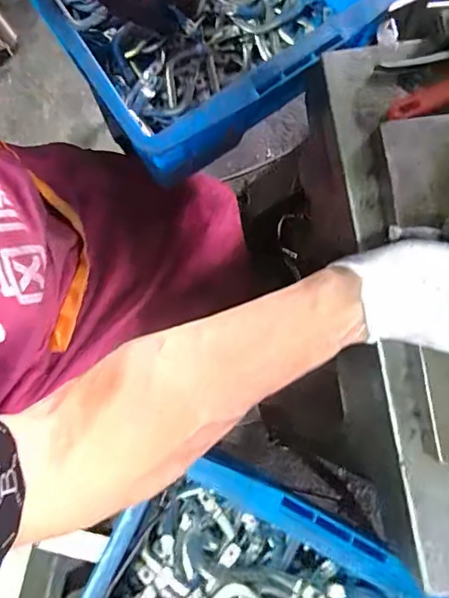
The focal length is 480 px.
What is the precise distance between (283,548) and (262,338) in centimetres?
38.0

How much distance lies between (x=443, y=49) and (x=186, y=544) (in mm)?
576

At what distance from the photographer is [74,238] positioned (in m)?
0.500

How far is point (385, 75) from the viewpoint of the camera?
0.407 meters

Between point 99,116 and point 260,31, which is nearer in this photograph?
point 260,31

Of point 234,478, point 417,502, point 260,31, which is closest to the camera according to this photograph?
point 417,502

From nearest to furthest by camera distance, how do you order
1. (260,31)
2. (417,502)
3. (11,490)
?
(11,490), (417,502), (260,31)

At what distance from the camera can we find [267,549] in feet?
1.939

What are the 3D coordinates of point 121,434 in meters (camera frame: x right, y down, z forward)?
(-0.061, 0.076, 0.297)

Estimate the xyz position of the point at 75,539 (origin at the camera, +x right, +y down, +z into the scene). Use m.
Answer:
(-0.188, 0.289, 0.649)

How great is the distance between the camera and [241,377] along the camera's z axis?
300 mm

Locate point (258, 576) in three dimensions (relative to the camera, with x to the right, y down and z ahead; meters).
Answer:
(0.034, 0.286, 0.577)

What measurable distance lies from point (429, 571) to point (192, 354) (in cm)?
25.7

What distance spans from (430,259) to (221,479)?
307 millimetres

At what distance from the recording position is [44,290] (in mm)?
434

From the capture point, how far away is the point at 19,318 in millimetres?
399

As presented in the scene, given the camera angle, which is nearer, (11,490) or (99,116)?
(11,490)

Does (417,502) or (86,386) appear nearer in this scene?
(86,386)

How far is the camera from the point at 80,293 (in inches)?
19.86

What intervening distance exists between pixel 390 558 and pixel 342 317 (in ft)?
0.966

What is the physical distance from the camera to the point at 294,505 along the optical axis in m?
0.486

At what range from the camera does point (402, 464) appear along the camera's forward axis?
41.0 centimetres

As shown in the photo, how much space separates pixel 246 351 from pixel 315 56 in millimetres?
303
